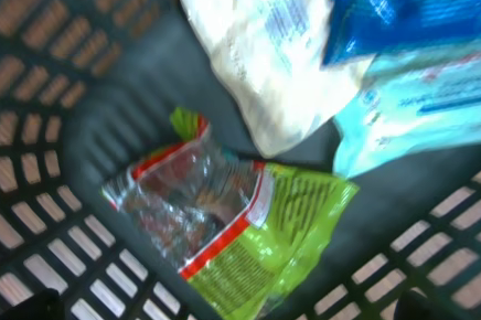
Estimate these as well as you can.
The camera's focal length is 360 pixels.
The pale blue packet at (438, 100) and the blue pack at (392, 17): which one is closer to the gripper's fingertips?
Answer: blue pack
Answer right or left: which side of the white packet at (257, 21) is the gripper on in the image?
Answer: left
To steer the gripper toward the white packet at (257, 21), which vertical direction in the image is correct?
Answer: up
